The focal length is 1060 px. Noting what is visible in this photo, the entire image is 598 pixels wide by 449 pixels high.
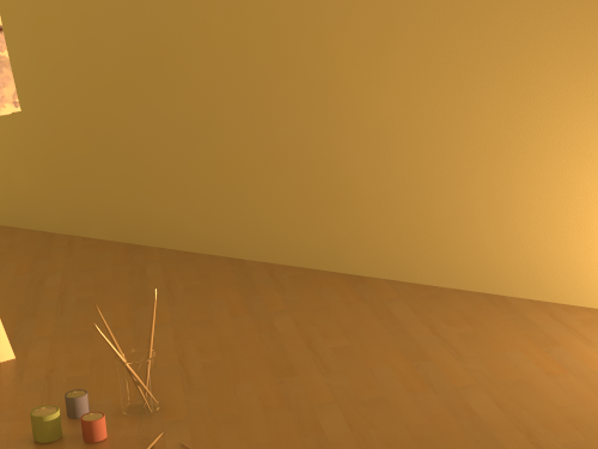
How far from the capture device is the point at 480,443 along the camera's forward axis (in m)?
2.50

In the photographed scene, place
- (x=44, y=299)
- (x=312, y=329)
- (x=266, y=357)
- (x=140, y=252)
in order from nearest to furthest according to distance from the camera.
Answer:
(x=266, y=357) → (x=312, y=329) → (x=44, y=299) → (x=140, y=252)

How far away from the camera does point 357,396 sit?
2.81 m

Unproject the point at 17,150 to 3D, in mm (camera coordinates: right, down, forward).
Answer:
(-1295, -341, 4858)

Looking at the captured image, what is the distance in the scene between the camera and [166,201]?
438 cm

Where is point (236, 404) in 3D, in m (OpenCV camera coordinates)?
(-0.17, 0.48, 2.81)

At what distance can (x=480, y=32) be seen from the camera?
3.41 meters

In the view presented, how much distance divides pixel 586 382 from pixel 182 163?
202 cm

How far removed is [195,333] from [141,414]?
65 centimetres

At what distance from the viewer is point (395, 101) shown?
364 centimetres

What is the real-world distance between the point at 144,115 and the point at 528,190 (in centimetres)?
168

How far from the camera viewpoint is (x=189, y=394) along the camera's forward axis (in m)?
2.89

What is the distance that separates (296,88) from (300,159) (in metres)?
0.26

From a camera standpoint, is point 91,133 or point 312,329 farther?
point 91,133

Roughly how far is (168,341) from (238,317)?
290 mm

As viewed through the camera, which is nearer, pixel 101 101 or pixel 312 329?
pixel 312 329

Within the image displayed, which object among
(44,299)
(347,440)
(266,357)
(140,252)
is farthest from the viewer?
(140,252)

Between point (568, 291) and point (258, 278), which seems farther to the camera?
point (258, 278)

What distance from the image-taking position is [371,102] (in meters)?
3.70

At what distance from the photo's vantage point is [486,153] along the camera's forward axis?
11.5 feet

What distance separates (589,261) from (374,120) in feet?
2.88

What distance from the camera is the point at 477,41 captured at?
342 cm

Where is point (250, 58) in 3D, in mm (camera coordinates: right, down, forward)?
(-181, -619, 3960)
